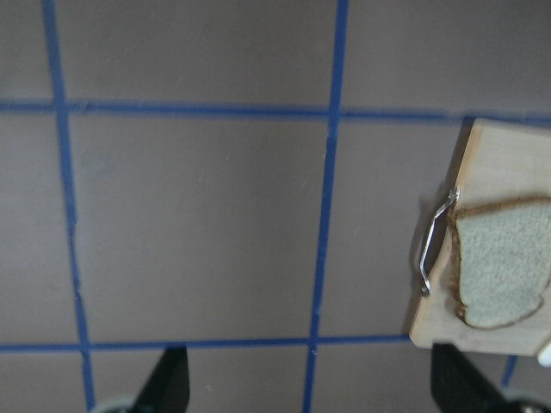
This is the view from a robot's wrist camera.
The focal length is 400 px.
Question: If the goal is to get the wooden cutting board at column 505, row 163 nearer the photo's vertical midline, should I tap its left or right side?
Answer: right

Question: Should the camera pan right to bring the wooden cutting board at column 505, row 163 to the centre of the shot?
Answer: yes

